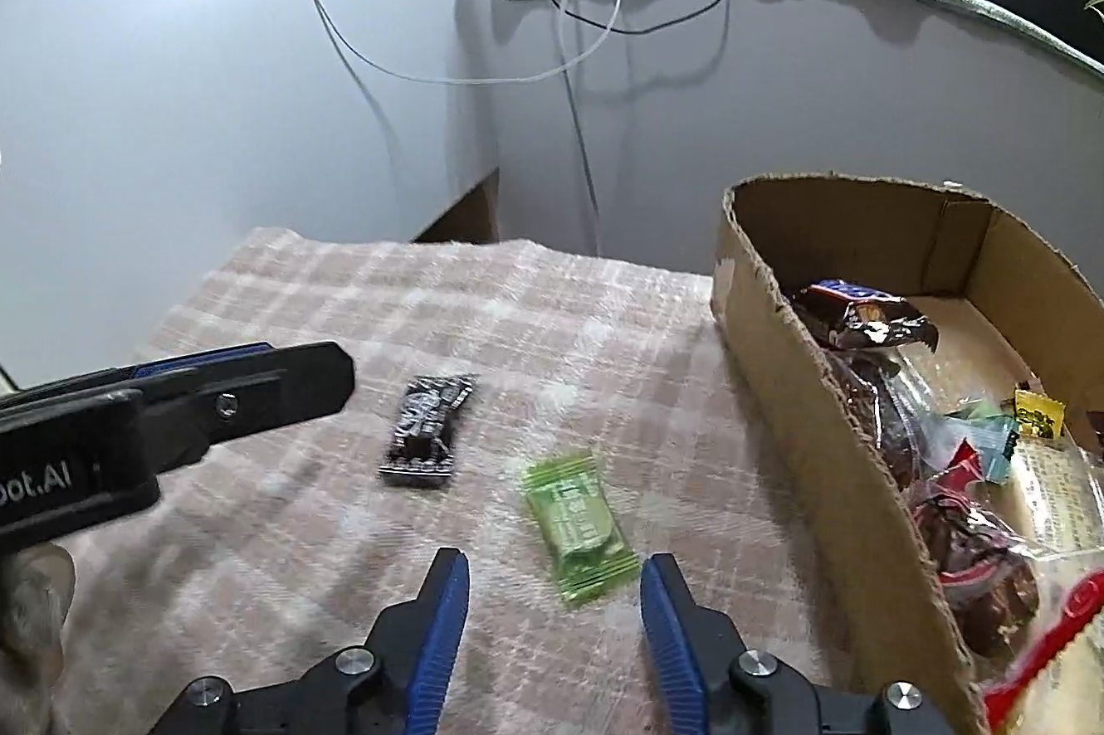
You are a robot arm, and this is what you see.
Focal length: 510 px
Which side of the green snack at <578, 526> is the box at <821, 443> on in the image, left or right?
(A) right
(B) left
(A) right
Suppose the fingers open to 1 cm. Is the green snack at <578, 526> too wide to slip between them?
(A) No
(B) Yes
(B) Yes
